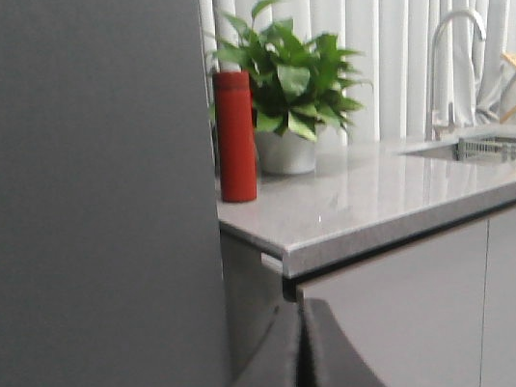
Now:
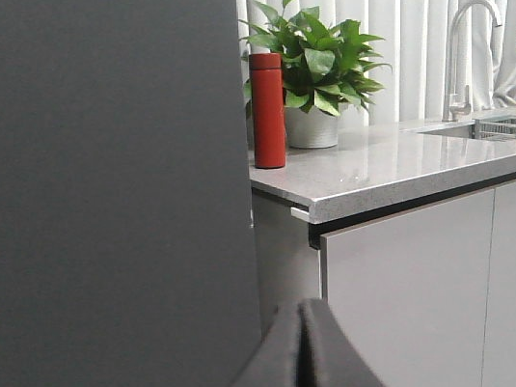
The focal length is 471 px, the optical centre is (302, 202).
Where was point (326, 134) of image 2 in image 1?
[302, 158]
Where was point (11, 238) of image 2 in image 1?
out of view
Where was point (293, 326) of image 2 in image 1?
on the gripper
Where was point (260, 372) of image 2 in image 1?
on the gripper
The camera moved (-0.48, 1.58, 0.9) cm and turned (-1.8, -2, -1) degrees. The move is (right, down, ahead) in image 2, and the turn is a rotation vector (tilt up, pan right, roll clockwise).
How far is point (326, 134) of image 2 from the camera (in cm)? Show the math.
Same point in image 1: (302, 158)
Lens distortion: small
With the camera's turn undone = (302, 158) rotated by (1.8, 2, 1) degrees = (319, 143)
Parallax in y = 143 - 134 = 9 px, too small to triangulate
Depth: about 115.9 cm
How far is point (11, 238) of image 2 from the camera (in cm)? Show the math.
Same point in image 1: out of view, so can't triangulate
Depth: about 41.9 cm
